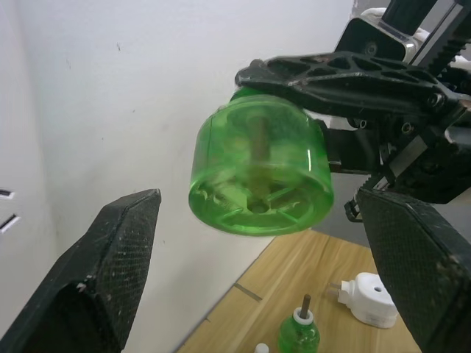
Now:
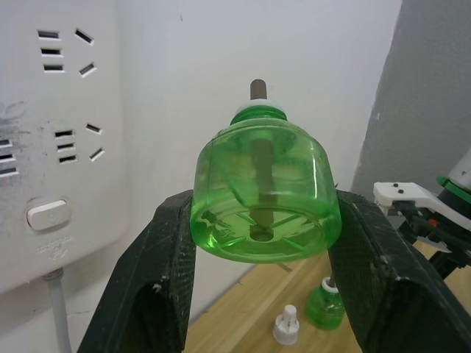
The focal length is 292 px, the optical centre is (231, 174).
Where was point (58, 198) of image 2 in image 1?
out of view
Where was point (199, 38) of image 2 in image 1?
[141, 69]
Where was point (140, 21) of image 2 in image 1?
[65, 54]
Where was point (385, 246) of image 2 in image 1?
on the gripper
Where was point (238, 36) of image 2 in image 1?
[187, 64]
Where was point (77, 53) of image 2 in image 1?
out of view
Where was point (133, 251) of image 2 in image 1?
on the gripper
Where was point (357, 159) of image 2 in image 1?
hidden
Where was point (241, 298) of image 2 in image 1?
[209, 339]
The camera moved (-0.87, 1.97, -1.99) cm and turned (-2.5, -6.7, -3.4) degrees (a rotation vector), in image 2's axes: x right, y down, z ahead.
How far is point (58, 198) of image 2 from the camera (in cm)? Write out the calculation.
Same point in image 1: out of view, so can't triangulate
Estimated depth ≈ 14.2 cm
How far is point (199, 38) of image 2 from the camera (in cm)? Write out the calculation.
Same point in image 1: (141, 69)
Lens distortion: small
Corrected for the turn = (141, 69) rotated by (2.5, 6.7, 3.4) degrees = (183, 53)
Disparity in x = 183 − 199 = -16 px
Pixels from centre = 183 − 231 = -48 px
Depth = (focal length × move right − pixels from centre × move ahead) / disparity = (292 × (-0.87) − (-48) × (-1.99)) / (-16) = (-254.04 − 95.52) / (-16) = -349.56 / (-16) = 21.8 cm
